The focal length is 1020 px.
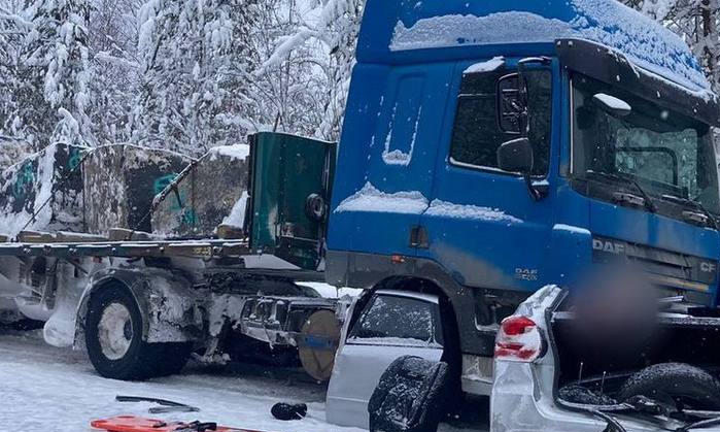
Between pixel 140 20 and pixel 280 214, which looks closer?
pixel 280 214

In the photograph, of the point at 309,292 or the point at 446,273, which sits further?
the point at 309,292

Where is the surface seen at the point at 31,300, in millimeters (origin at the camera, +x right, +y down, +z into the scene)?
(-3706, 954, 11506)

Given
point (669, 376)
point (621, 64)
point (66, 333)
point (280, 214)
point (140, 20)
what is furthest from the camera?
point (140, 20)

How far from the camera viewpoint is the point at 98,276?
395 inches

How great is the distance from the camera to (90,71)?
25977 millimetres

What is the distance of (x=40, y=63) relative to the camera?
1017 inches

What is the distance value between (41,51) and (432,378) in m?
22.6

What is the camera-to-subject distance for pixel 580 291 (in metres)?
6.59

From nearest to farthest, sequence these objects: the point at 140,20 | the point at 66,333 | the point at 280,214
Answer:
1. the point at 280,214
2. the point at 66,333
3. the point at 140,20

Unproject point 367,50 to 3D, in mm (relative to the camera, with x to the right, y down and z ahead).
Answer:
(56, -1266, 7808)

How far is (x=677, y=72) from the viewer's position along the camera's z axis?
7963mm

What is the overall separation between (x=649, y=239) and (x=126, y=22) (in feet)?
99.3

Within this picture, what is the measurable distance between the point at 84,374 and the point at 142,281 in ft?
4.41

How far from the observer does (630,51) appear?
7.41 metres

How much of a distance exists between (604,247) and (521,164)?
2.59 ft

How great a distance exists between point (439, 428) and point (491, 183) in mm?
2102

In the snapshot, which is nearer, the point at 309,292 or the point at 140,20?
the point at 309,292

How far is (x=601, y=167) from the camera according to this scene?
6.92 meters

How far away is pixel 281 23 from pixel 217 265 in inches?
673

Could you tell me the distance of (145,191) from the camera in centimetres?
1096

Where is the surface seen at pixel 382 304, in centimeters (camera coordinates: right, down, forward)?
(16, 64, 737)

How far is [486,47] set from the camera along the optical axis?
287 inches
